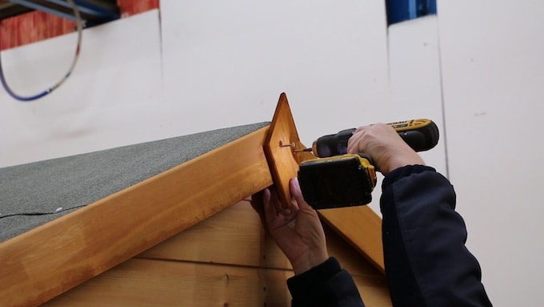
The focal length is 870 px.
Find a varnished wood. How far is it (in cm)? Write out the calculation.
Position in the image: (282, 149)
Edge pixels: (282, 93), (284, 207)
Size in pixels = sqrt((284 - 282)^2 + (207 - 93)^2) = 114 px
True size: about 17.1 cm
Depth = focal length * true size / size in pixels = 870 * 17.1 / 114 = 130.5 cm
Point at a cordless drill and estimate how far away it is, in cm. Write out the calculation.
Position in the image: (352, 168)
Edge pixels: (302, 191), (435, 125)
Size in pixels = sqrt((435 - 302)^2 + (191 - 125)^2) = 148 px
True size: about 20.4 cm
Depth = focal length * true size / size in pixels = 870 * 20.4 / 148 = 119.9 cm
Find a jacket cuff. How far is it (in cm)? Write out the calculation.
Position in the image: (313, 278)
Edge pixels: (290, 291), (338, 263)
Size in pixels = sqrt((338 - 290)^2 + (291 - 263)^2) = 56 px
True size: about 8.5 cm
Depth = focal length * true size / size in pixels = 870 * 8.5 / 56 = 132.1 cm
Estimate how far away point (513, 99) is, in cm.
179.7
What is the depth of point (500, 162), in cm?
179.6
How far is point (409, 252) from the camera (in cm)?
114.0
